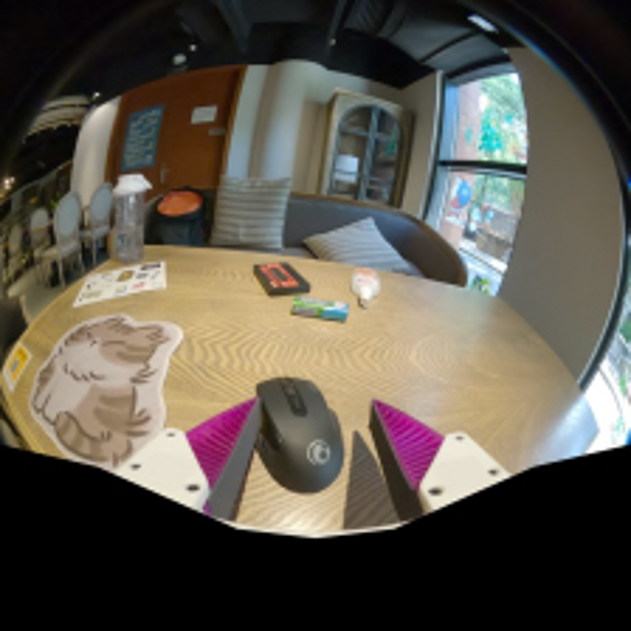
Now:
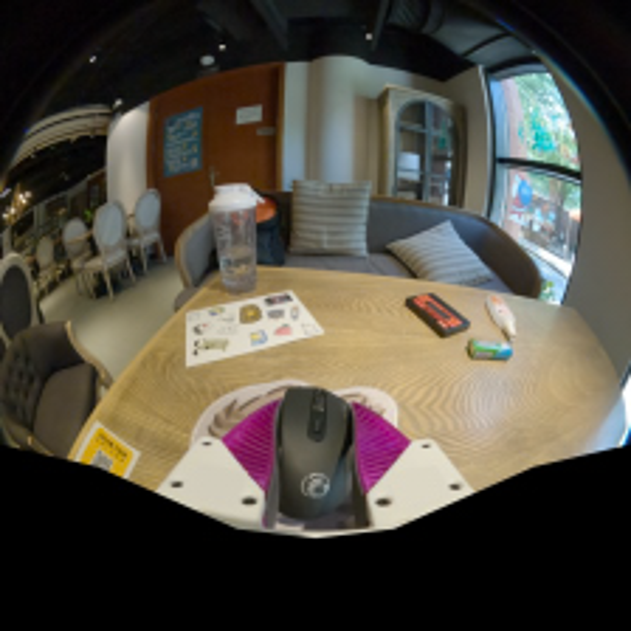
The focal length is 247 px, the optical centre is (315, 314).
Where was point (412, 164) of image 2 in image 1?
[351, 167]
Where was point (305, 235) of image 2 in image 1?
[224, 227]
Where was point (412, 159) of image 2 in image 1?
[352, 161]
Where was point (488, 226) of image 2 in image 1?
[415, 223]
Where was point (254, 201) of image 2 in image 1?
[143, 187]
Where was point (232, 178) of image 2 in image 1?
[180, 176]
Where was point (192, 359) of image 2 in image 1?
[77, 303]
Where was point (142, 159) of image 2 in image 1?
[105, 152]
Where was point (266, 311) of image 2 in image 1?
[136, 274]
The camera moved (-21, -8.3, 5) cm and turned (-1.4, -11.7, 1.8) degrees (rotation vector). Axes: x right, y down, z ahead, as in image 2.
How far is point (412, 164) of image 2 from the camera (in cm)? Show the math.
Match in image 1: (351, 167)
Lens distortion: too large to triangulate
Depth: about 191.1 cm
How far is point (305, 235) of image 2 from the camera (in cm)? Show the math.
Match in image 1: (224, 227)
Lens distortion: too large to triangulate
Depth: about 130.6 cm
